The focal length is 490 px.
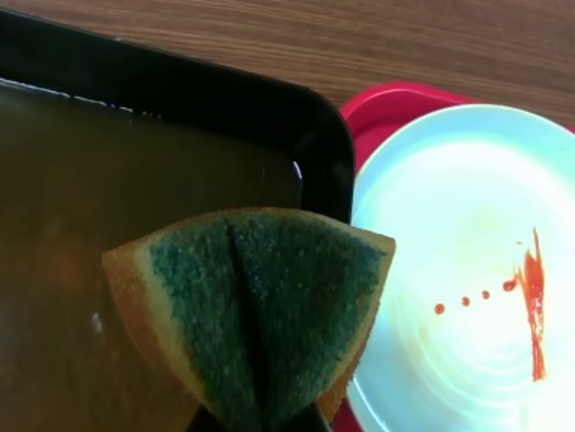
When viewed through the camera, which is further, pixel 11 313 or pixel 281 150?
pixel 281 150

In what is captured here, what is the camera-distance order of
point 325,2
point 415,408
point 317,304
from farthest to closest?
point 325,2 > point 415,408 > point 317,304

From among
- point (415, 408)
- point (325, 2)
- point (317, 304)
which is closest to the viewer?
point (317, 304)

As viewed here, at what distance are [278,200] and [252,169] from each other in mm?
17

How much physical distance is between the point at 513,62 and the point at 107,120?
0.221 m

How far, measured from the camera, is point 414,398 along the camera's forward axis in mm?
206

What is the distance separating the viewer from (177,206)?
19.9 centimetres

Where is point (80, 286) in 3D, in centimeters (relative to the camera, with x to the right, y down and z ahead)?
(-7.8, 2.7, 18.1)

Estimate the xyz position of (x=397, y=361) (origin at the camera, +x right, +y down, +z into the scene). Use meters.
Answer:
(0.046, 0.062, 0.207)

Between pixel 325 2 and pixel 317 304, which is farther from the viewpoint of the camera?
pixel 325 2

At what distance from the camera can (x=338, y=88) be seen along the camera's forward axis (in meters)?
0.242

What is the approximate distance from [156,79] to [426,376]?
0.543 feet

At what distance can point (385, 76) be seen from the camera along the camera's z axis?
252 mm

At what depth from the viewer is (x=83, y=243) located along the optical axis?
0.185 meters

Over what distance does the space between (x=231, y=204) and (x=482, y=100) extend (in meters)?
0.148

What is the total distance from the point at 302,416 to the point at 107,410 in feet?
0.412

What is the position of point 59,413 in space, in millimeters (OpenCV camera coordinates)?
(-82, 70, 168)

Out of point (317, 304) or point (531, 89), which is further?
point (531, 89)

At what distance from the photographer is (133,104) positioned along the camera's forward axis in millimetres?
203

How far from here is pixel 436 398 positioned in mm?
210

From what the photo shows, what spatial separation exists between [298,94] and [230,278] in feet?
0.413

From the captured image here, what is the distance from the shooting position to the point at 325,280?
8.1 centimetres

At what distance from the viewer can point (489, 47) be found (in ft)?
0.915
